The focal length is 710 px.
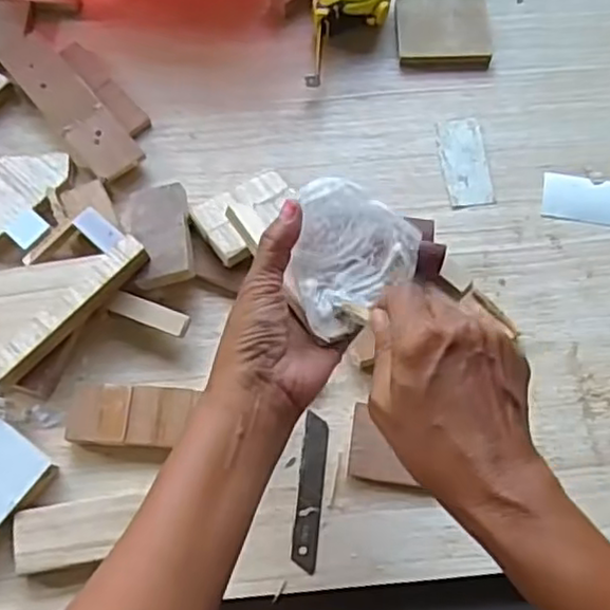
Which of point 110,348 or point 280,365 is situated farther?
point 110,348

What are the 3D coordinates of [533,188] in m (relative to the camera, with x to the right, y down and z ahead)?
(0.186, -0.095, 0.567)

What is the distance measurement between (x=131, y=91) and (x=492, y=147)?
12.23 inches

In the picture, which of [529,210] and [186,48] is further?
[186,48]

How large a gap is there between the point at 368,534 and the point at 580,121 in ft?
1.25

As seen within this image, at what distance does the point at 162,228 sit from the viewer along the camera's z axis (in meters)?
0.54

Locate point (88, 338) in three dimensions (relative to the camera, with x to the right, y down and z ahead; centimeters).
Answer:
(-16.1, 2.5, 53.2)

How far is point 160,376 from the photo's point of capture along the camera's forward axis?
1.700ft

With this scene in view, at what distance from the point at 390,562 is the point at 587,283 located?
0.836ft

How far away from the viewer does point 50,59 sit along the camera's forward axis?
0.60m

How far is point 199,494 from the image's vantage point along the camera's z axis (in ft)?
1.13

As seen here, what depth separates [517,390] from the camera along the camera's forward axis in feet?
1.07

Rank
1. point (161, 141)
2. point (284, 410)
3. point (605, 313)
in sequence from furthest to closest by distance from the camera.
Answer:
point (161, 141) > point (605, 313) > point (284, 410)

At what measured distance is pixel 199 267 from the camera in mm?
542

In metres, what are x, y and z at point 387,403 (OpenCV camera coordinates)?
(0.038, 0.045, 0.329)

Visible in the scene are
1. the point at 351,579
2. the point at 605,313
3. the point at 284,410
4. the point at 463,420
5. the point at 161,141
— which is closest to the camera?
the point at 463,420

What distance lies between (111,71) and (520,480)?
48.7 cm

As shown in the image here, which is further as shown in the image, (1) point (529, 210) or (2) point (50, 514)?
(1) point (529, 210)

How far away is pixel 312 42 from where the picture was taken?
0.61 meters

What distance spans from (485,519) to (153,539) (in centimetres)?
14.9

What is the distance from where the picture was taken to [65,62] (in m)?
0.60

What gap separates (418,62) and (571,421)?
329 mm

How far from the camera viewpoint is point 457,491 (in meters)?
0.31
